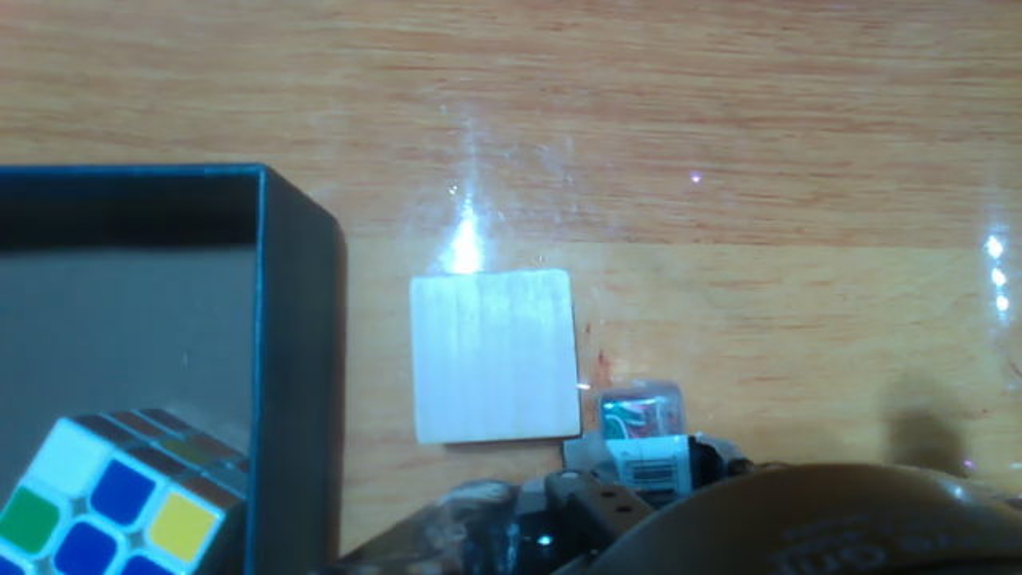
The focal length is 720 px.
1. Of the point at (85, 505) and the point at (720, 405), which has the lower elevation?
The one that's lower is the point at (720, 405).
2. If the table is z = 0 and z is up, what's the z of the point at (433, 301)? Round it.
The point at (433, 301) is 5 cm above the table.
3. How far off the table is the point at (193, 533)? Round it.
Measured up from the table, the point at (193, 533) is at 6 cm.
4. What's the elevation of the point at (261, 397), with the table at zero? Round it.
Measured up from the table, the point at (261, 397) is at 7 cm.
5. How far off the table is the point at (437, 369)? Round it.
Measured up from the table, the point at (437, 369) is at 5 cm.
